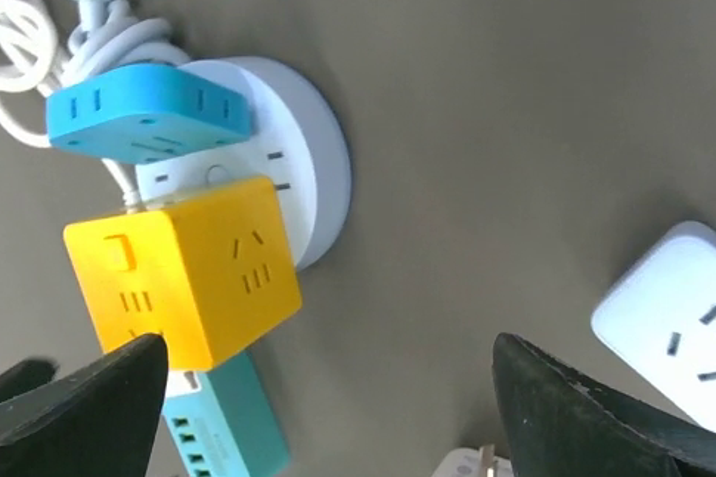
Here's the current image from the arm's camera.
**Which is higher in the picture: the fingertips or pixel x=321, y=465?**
The fingertips

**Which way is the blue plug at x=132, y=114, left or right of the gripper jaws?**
Left

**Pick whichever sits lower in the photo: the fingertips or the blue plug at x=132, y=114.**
The fingertips

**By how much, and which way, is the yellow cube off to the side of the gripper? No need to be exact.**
Left 5 cm

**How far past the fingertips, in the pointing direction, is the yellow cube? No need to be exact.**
4 cm

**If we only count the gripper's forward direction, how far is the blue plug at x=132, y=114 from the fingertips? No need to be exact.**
8 cm

